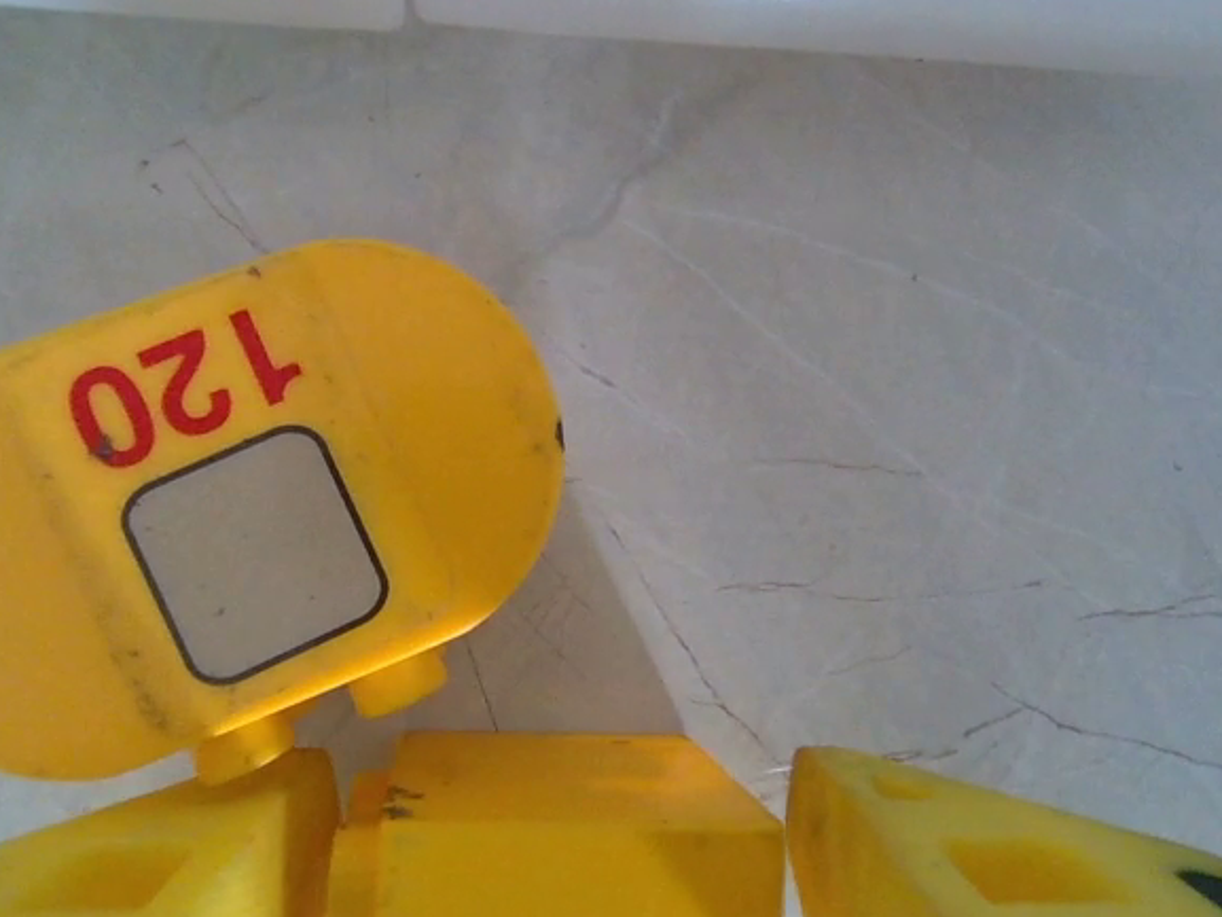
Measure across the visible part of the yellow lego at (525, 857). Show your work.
Real size ≈ 4.2 cm
Endpoints: (335, 857), (784, 857)
Apparent size = 784 - 335 = 449 px
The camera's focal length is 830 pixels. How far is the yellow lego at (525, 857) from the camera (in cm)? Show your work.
Distance from the camera = focal length · real size / apparent size = 830 · 4.2 / 449 = 7.8 cm
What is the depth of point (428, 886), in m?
0.07
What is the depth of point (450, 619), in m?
0.07
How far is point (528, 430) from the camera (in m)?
0.08
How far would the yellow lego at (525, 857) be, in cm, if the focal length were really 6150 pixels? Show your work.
Distance from the camera = focal length · real size / apparent size = 6150 · 4.2 / 449 = 57.5 cm
